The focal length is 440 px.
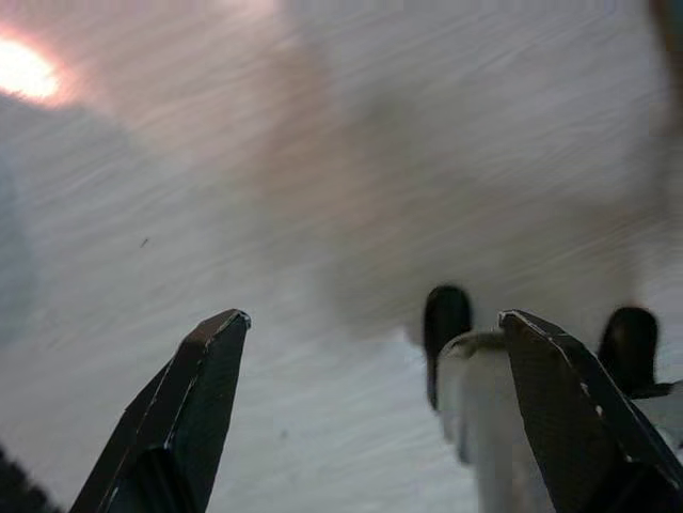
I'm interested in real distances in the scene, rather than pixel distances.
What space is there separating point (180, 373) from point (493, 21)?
672 mm

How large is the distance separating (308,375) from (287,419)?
0.07 m

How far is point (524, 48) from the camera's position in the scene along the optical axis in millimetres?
601

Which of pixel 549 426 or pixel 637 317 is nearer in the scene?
pixel 549 426

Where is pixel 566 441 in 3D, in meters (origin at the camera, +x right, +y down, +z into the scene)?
(0.041, 0.034, 0.079)

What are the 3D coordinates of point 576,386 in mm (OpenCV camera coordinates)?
(41, 23, 76)

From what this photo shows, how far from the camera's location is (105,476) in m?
0.06

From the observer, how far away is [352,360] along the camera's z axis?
61.1 centimetres

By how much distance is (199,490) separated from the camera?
7.7 centimetres

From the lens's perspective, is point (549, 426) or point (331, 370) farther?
point (331, 370)

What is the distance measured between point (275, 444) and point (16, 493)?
0.46 m

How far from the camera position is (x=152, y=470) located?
0.218 ft

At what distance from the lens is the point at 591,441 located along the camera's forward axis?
72 mm

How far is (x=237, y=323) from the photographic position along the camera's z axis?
10.4cm

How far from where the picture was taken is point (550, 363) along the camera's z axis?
8.6cm

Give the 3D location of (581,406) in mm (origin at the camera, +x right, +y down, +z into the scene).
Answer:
(41, 26, 75)

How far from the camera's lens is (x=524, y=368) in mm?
98

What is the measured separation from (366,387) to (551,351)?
21.77 inches

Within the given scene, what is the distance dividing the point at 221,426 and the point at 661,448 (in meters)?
0.08

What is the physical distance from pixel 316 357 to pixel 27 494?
547 millimetres
